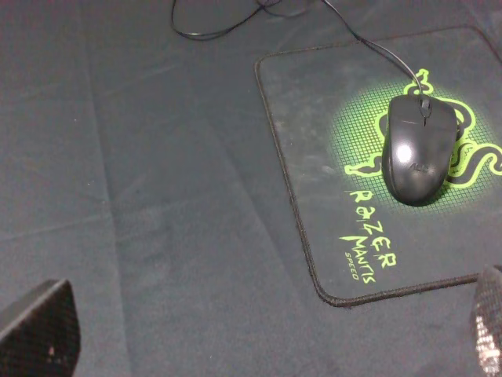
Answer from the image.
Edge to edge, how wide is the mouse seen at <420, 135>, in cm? Approximately 5.3 cm.
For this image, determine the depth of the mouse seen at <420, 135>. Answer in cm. 39.1 cm or so.
